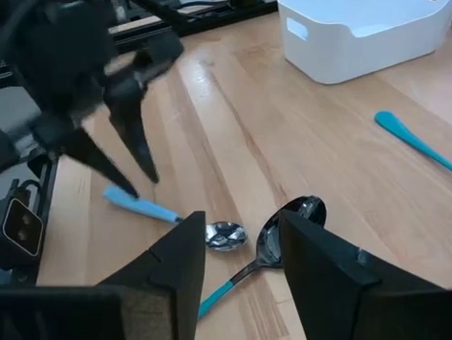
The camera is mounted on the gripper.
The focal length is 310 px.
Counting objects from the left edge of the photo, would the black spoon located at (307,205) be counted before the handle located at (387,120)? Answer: Yes
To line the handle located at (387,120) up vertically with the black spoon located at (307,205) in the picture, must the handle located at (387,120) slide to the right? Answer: No
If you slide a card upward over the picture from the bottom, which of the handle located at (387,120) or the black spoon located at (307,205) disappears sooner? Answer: The black spoon
